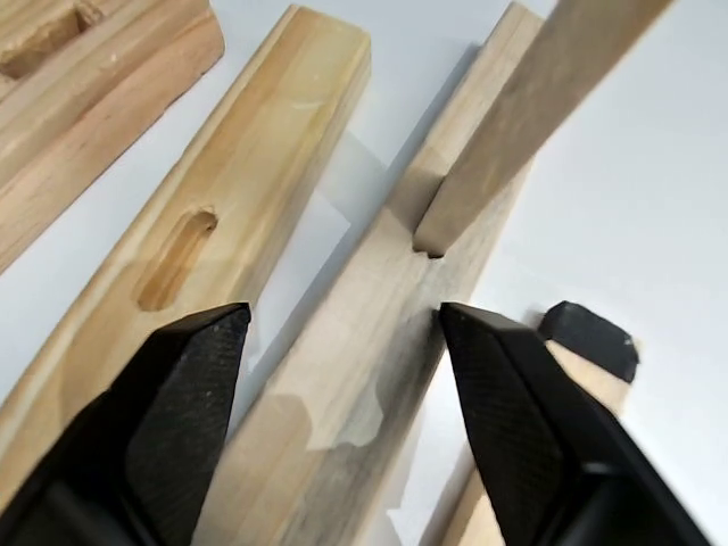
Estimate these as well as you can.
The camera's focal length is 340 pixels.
distance camera pixel 246,265
(in mm) Return JSON. -> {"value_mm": 99}
distance camera the crossbar at pixel 535,114
(in mm) Return JSON. -> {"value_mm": 57}
distance camera the slotted leg at pixel 229,183
(in mm) Return JSON. -> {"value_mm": 106}
distance camera pixel 193,292
(in mm) Return JSON. -> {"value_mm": 97}
distance camera the outer leg at pixel 324,456
(in mm) Return JSON. -> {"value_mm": 86}
